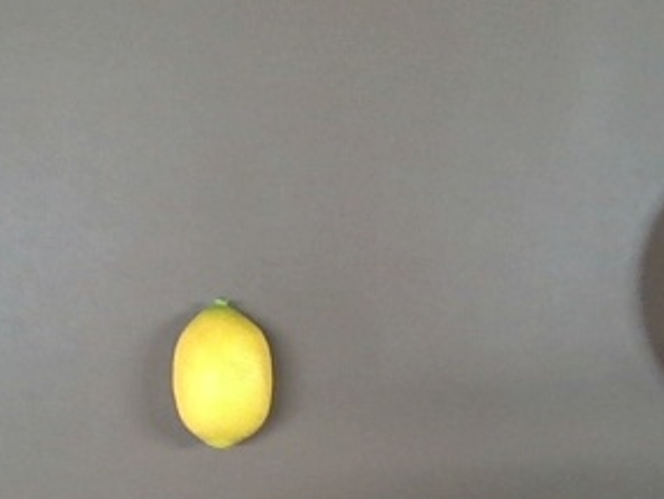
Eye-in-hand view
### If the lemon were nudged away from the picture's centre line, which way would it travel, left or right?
Left.

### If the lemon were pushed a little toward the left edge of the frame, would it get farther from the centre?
Yes.

